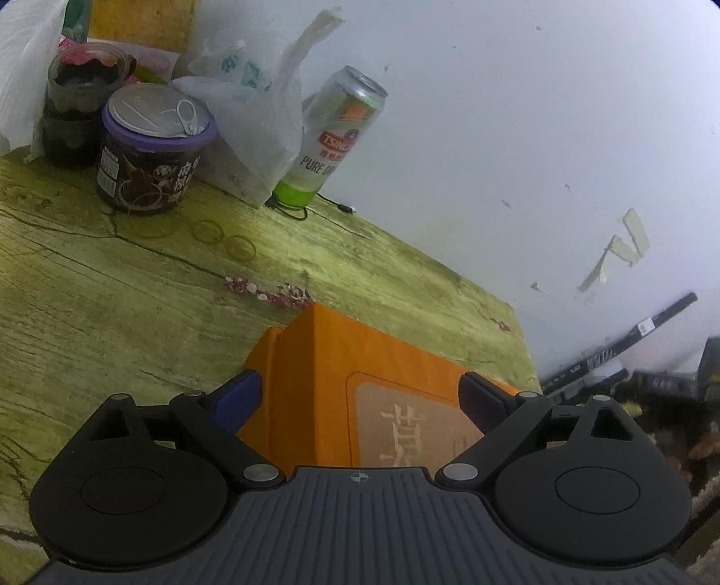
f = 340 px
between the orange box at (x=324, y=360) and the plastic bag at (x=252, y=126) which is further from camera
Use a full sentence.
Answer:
From the camera's viewpoint, the farther of the orange box at (x=324, y=360) and the plastic bag at (x=252, y=126) is the plastic bag.
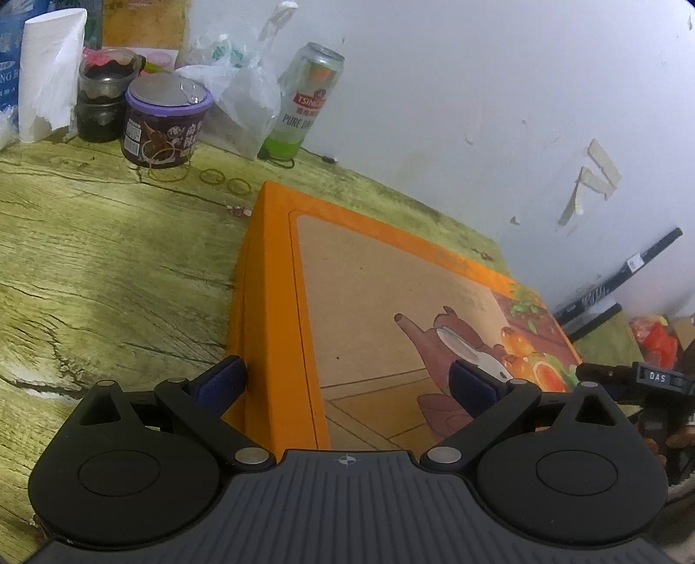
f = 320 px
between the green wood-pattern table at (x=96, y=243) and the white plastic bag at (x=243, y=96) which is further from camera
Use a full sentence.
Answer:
From the camera's viewpoint, the farther of the green wood-pattern table at (x=96, y=243) and the white plastic bag at (x=243, y=96) is the white plastic bag.
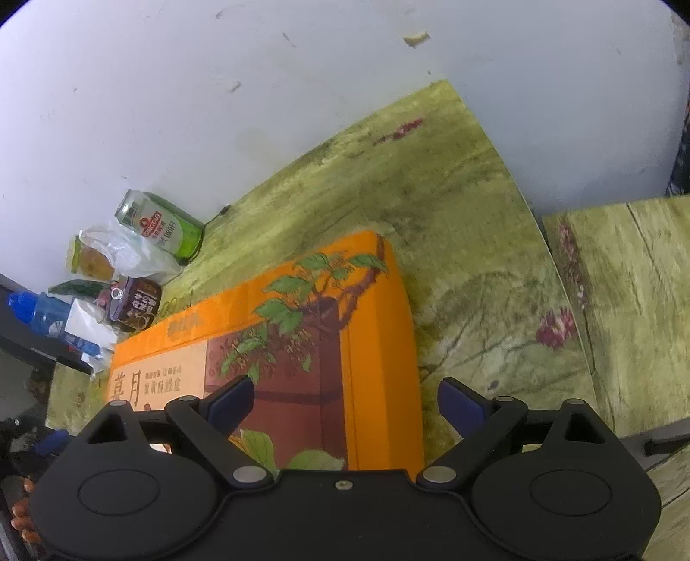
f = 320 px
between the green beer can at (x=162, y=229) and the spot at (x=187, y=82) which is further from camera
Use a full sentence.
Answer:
From the camera's viewpoint, the farther of the green beer can at (x=162, y=229) and the spot at (x=187, y=82) is the green beer can at (x=162, y=229).
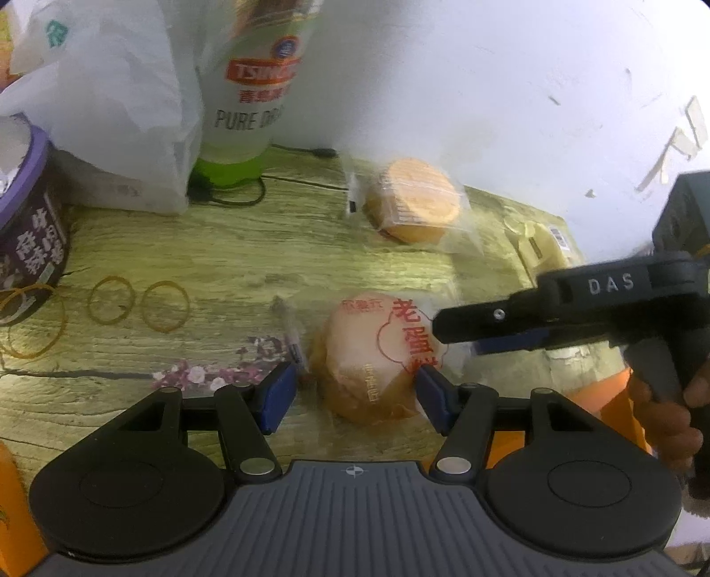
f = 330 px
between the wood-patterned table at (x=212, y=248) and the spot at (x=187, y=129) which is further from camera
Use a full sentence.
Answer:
From the camera's viewpoint, the farther of the wood-patterned table at (x=212, y=248) and the spot at (x=187, y=129) is the wood-patterned table at (x=212, y=248).
